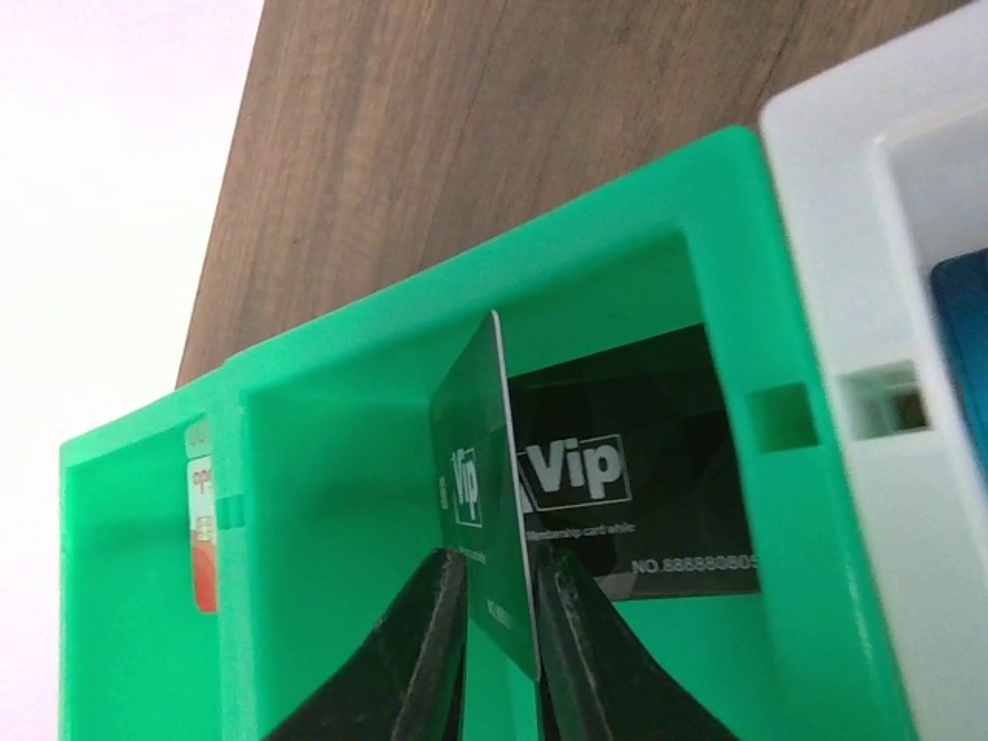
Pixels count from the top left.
**Question:** Which way, left or right, should the blue credit card at x=959, y=278 be dragged across the image to reach the black card at x=622, y=431?
**Answer:** Left.

**Question:** After a forward step of 0.4 inches, would the gripper's fingertips sit beyond the blue credit card at x=959, y=278?
**Answer:** No.

